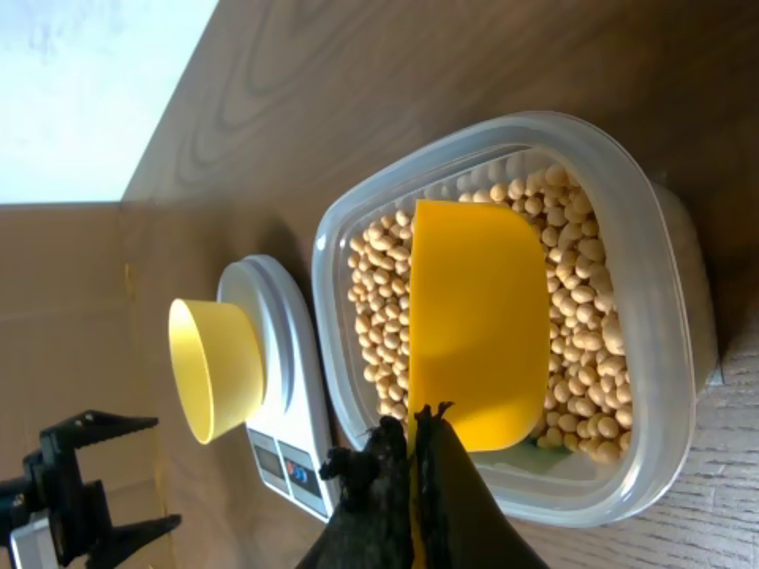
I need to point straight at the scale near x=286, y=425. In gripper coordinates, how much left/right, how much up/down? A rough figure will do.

Left: 4 inches, down: 8 inches.

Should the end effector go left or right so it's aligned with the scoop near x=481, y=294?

Right.

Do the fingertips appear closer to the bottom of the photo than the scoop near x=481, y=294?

Yes.

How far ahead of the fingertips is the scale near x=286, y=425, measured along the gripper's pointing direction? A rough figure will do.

10 inches.

